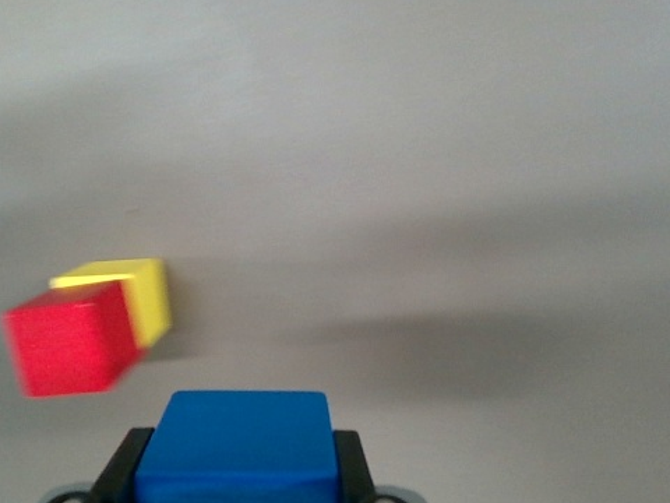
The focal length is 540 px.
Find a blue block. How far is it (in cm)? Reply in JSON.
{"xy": [237, 474], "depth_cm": 12.4}
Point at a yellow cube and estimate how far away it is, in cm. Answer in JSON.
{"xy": [141, 275], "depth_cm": 33.7}
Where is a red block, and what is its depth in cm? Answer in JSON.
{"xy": [70, 337], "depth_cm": 27.2}
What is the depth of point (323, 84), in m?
0.326
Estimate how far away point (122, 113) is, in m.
0.347
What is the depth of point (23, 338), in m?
0.275
